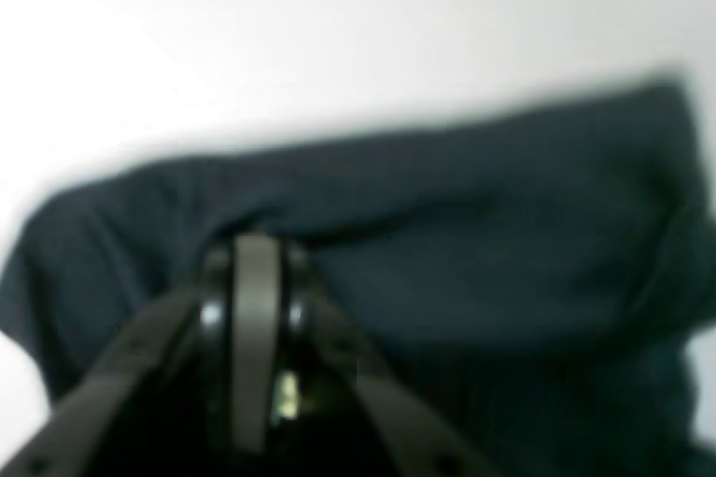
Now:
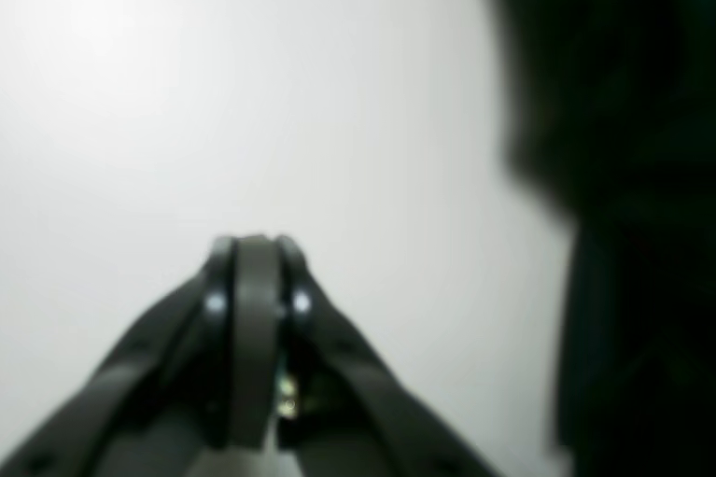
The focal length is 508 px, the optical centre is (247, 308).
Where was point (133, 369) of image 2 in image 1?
on the gripper
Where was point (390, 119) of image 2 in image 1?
out of view
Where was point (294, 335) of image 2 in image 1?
on the gripper
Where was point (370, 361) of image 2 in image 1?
on the gripper
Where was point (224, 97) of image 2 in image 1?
out of view
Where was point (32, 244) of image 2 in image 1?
out of view
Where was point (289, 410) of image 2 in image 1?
on the gripper
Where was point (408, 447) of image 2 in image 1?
on the gripper
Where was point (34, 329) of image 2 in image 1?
out of view
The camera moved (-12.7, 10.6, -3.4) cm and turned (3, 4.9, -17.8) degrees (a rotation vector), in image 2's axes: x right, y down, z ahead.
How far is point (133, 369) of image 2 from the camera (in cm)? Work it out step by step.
Match in image 1: it moves with the camera, so can't triangulate
Depth by eye: about 8.2 cm
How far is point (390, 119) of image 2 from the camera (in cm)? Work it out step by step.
Match in image 1: out of view, so can't triangulate
Depth by eye: about 16.1 cm
